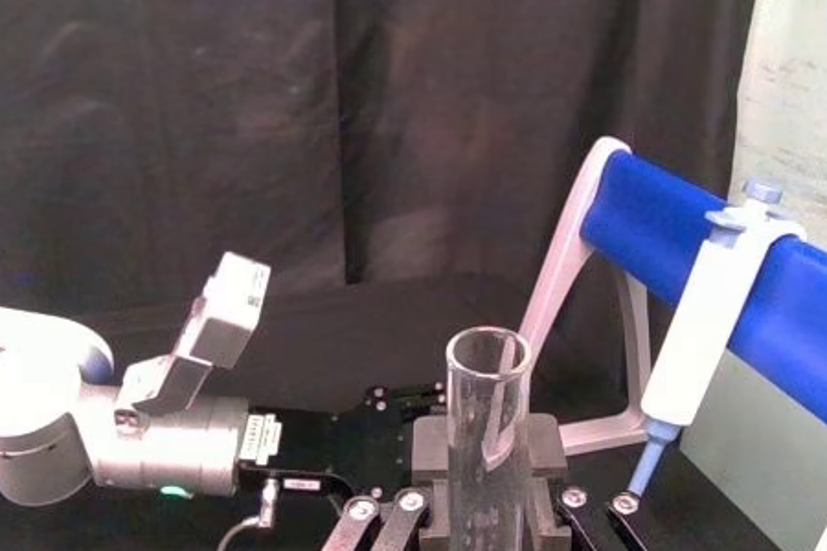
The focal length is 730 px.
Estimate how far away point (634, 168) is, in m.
0.495
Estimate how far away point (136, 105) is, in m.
0.742
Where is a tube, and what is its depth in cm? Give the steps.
Pixel: (487, 357)
Endpoints: (449, 457), (528, 457)
Size in the image = 528 − 449 = 79 px
Actual size ≈ 1.5 cm
Distance = focal length × actual size / size in the image = 730 × 1.5 / 79 = 13.9 cm
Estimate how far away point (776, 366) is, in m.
0.363
